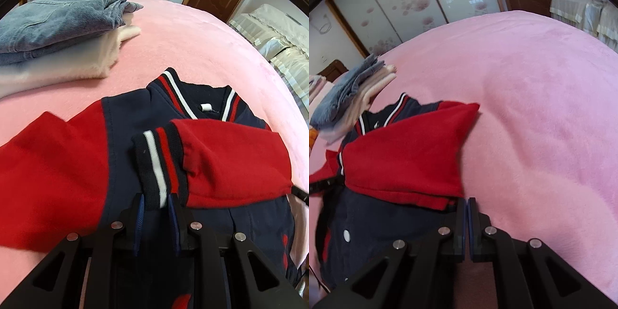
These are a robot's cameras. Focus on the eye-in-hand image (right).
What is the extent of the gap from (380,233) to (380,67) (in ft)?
1.457

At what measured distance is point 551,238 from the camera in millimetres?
79

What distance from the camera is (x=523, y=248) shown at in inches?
2.47

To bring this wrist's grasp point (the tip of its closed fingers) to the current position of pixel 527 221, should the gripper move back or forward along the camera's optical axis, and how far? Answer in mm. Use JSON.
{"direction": "back", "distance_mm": 34}

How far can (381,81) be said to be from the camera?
0.349m

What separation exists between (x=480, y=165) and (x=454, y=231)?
6.8 cm

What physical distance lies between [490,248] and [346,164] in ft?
0.794

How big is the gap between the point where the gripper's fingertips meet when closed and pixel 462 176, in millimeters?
25

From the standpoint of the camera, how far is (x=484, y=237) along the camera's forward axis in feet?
0.234

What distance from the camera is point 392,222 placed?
0.392 feet

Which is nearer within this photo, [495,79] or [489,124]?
[489,124]

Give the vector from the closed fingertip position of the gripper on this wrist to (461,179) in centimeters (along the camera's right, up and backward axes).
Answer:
(-0.5, 2.2, -0.2)

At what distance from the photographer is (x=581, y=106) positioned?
0.121 meters

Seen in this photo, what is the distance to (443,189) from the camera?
120mm

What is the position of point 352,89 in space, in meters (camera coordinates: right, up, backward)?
(-0.288, 0.174, -0.268)

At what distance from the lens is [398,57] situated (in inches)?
22.62

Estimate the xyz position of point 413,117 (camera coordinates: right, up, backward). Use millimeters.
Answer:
(-63, 47, -172)

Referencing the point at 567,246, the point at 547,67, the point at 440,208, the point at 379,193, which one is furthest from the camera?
the point at 547,67

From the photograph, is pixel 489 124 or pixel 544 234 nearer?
pixel 544 234

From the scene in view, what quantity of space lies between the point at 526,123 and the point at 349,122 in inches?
15.13

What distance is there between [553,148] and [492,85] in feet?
0.407

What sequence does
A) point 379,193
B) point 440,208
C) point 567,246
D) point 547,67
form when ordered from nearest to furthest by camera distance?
point 567,246
point 440,208
point 379,193
point 547,67

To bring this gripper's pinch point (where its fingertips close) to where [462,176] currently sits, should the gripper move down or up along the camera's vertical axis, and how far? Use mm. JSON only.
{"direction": "up", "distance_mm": 25}

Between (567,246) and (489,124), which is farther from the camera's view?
(489,124)

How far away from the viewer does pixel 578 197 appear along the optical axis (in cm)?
8.6

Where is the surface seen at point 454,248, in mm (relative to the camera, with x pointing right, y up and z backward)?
(-5, -48, -63)

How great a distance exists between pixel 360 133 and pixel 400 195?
196mm
